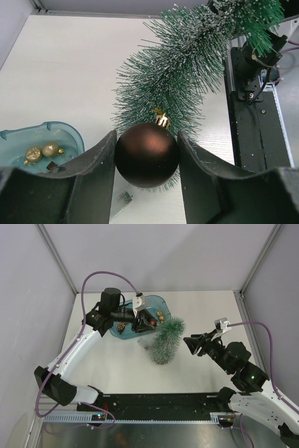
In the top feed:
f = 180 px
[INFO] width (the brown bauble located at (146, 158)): 5 centimeters
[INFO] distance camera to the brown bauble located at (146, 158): 12 centimeters
